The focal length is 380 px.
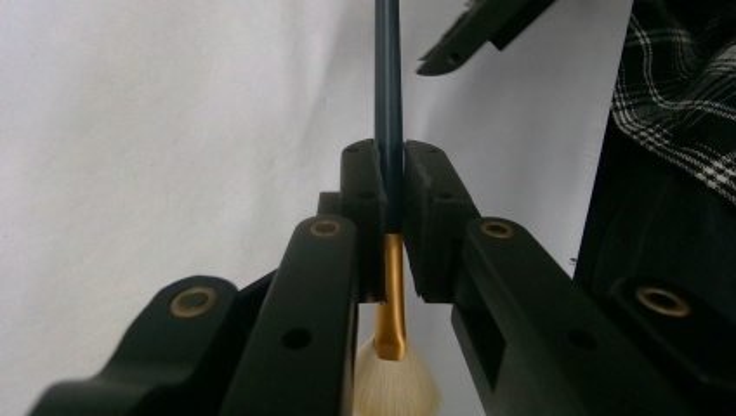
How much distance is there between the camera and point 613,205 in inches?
7.91

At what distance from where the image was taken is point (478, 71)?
0.17m

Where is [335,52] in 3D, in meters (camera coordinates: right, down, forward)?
(-0.014, -0.069, 0.166)

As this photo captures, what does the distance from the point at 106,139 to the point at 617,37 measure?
24.2cm

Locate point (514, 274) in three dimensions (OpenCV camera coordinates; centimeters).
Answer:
(2.6, 1.2, 6.6)

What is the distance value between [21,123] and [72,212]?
0.04 metres

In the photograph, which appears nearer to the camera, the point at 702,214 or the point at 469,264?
the point at 469,264

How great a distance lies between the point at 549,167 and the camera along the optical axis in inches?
6.85

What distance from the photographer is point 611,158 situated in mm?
209

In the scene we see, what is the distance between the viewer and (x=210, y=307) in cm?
6.1

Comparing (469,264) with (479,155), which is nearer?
(469,264)

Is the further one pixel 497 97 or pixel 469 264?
pixel 497 97

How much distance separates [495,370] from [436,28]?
15.4 centimetres

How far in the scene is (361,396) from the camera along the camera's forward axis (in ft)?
0.32

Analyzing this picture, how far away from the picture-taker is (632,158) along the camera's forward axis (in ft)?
0.68

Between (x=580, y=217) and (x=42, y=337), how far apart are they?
22.6 cm

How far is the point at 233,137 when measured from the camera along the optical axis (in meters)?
0.16

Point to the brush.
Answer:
(387,156)
